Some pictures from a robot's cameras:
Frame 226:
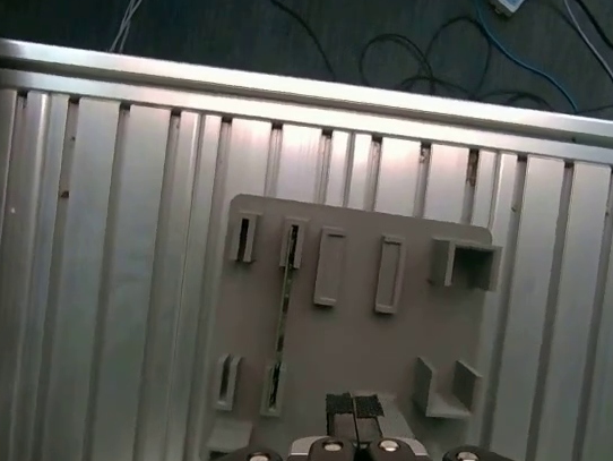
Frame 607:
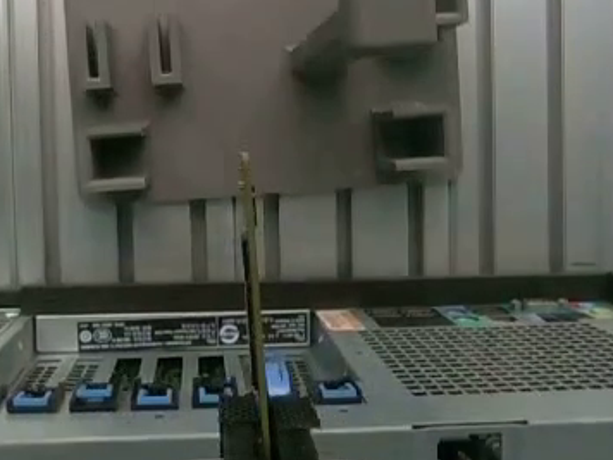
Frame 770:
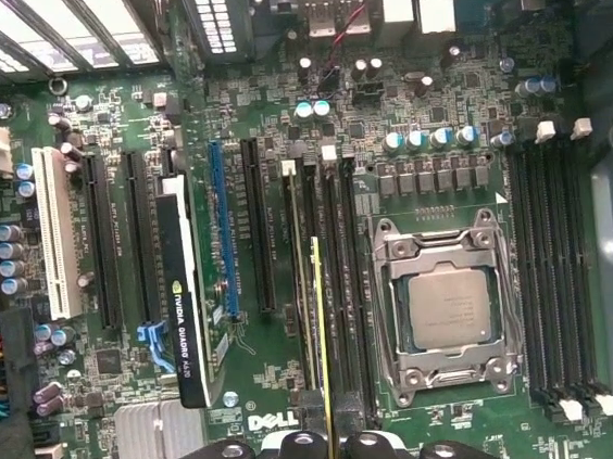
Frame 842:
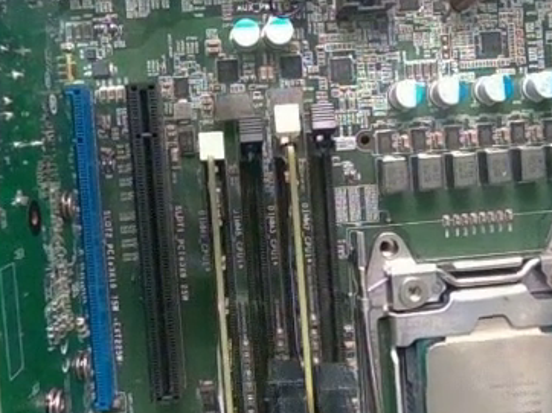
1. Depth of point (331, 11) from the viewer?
17.5 cm.
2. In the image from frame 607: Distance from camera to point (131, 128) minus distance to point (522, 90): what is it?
Estimated -7.1 cm.
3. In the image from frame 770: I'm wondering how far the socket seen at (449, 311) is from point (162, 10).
Straight line: 19.3 cm.
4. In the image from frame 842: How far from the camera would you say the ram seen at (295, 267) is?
It's 17.5 cm away.
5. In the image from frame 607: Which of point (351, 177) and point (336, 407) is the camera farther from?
Point (351, 177) is the farther one.
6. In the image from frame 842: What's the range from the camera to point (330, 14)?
The camera is 17.5 cm from point (330, 14).
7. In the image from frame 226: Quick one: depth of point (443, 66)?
It's about 118.7 cm away.
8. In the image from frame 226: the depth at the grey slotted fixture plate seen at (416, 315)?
Estimated at 34.7 cm.
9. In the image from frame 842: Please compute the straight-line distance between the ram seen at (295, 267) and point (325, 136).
About 3.9 cm apart.
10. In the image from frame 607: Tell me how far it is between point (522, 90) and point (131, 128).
They're about 21.5 cm apart.
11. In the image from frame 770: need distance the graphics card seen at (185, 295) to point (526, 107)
I'd say 20.9 cm.
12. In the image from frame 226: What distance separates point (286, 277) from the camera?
Point (286, 277) sits about 32.7 cm away.
